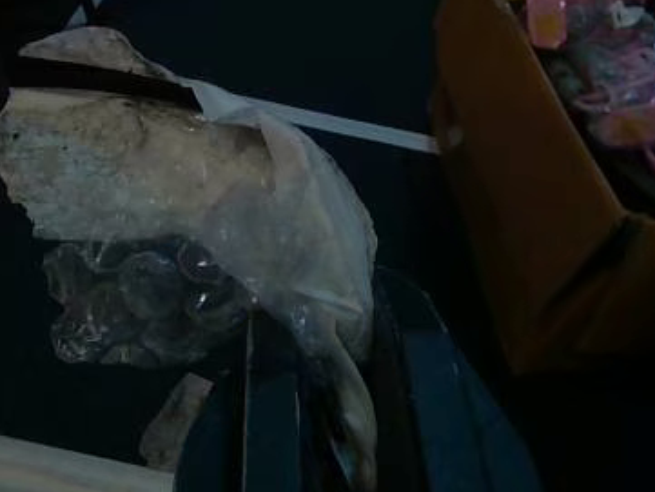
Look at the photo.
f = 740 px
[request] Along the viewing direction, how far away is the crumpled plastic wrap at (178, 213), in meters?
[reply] 0.10
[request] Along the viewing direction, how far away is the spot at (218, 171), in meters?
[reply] 0.10
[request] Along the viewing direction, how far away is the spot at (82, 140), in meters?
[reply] 0.10
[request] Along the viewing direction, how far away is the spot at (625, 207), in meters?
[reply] 0.73
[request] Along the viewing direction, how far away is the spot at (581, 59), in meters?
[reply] 0.80
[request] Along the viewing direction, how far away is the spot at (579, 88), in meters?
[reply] 0.79
